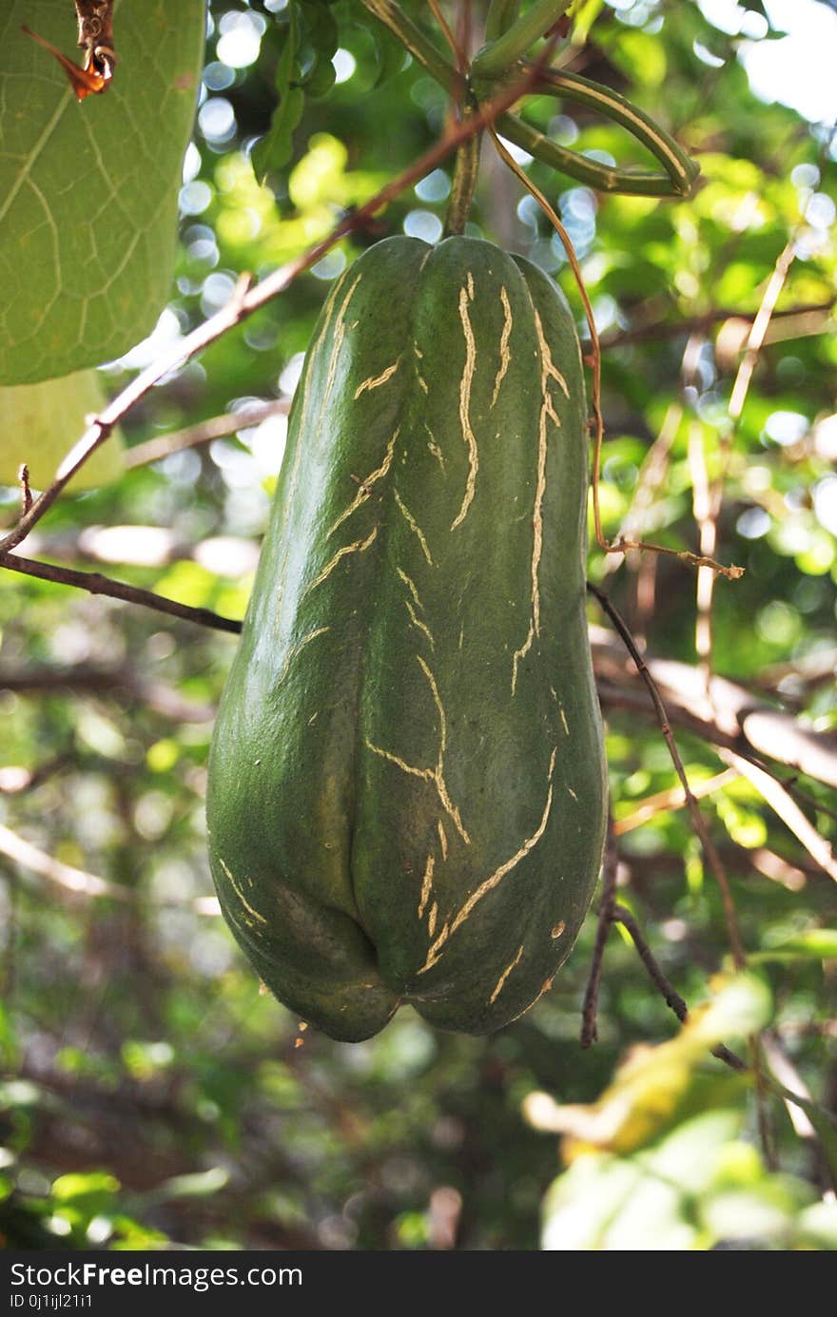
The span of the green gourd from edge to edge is 8.6 centimetres.
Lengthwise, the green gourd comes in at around 19.5 centimetres.
